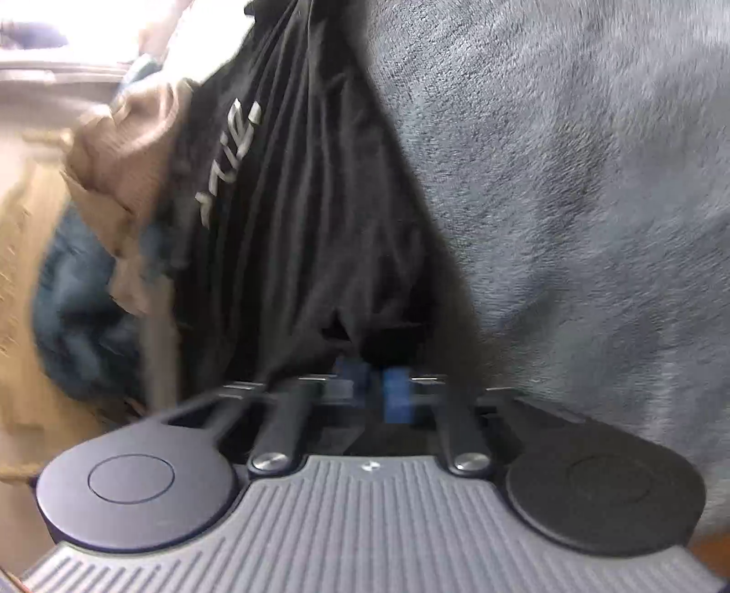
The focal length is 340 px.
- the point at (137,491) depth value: 2 in.
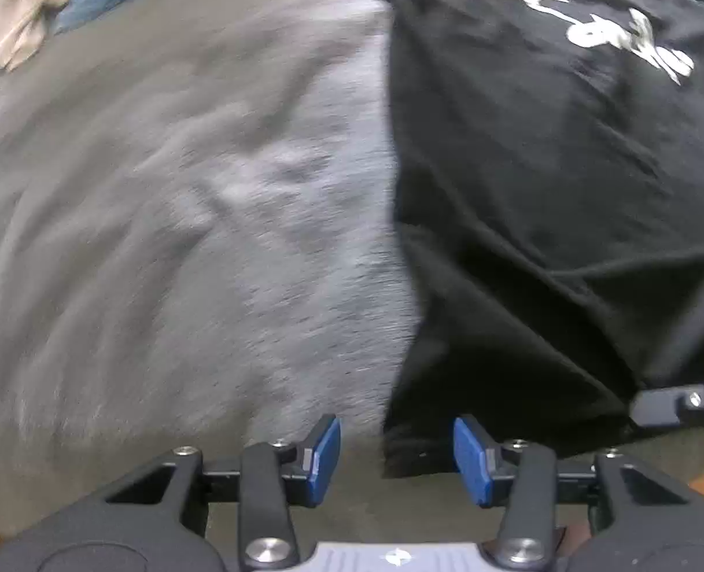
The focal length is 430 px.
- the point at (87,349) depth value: 8 in.
